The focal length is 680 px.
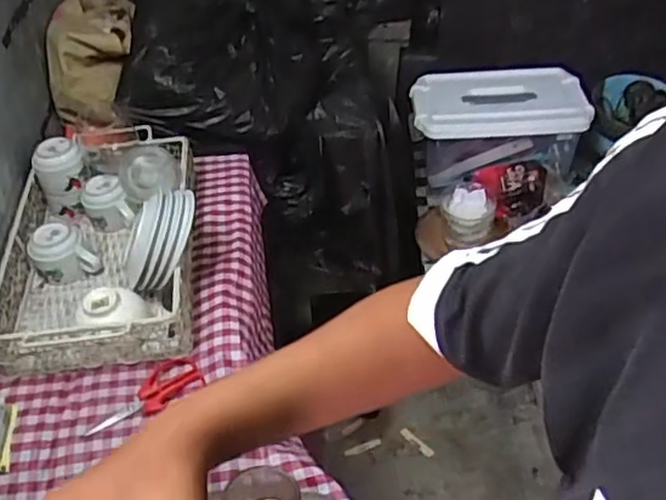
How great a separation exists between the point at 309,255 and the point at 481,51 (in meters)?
0.656

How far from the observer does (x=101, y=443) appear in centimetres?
79.7

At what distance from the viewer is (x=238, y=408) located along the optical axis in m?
0.392

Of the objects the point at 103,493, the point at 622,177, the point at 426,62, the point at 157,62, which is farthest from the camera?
the point at 426,62

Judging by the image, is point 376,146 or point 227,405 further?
point 376,146

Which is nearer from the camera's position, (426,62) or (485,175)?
(485,175)

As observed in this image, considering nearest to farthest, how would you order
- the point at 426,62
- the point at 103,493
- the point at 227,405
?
the point at 103,493
the point at 227,405
the point at 426,62

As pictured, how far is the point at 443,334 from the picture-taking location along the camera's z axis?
439mm

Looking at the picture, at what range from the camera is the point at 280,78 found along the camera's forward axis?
130.2 centimetres

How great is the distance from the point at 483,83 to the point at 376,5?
1.058 ft

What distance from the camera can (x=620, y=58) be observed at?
1591 millimetres

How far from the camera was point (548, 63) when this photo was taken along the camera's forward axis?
1.626 metres

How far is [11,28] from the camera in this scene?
1.107 metres

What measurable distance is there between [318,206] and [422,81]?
0.522 meters

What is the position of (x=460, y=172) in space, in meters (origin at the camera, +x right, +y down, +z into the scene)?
(0.295, -0.179, 1.587)

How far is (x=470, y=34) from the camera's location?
161.1 cm

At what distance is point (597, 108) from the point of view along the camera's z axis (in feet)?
5.115

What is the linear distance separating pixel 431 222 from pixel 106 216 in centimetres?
75.6

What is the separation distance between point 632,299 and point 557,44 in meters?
1.466

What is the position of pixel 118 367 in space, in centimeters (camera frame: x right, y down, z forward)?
(-27.9, 15.2, 86.6)

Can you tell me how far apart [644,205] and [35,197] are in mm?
967

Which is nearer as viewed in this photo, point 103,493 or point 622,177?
point 622,177

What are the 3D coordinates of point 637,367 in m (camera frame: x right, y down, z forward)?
(0.126, 0.048, 0.286)
